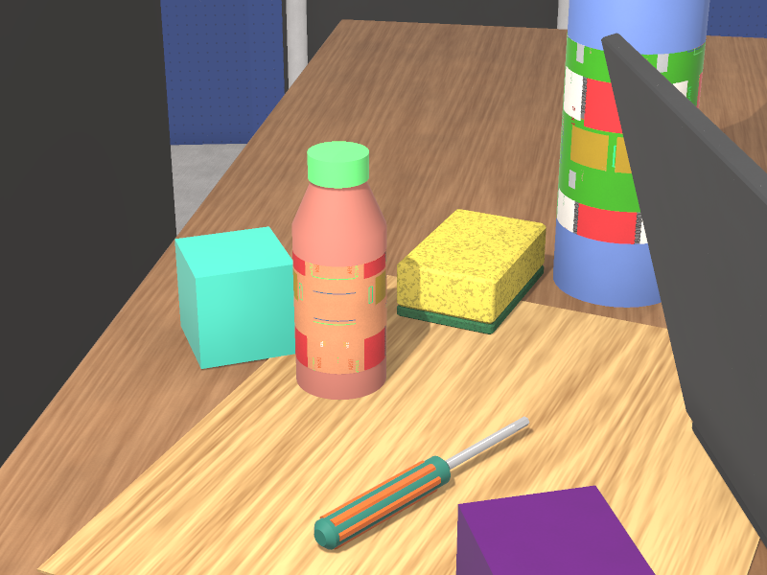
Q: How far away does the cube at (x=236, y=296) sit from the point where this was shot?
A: roughly 72.0 centimetres
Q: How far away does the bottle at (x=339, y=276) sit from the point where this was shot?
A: roughly 67.2 centimetres
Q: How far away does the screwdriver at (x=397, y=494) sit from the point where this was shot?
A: roughly 60.5 centimetres
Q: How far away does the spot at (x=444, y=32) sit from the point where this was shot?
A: roughly 134.0 centimetres
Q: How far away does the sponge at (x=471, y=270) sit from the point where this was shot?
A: roughly 76.4 centimetres
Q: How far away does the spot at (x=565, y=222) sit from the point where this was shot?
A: roughly 80.2 centimetres
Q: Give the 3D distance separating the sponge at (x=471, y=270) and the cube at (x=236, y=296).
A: roughly 13.3 centimetres
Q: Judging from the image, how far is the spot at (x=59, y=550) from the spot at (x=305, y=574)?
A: roughly 10.6 centimetres
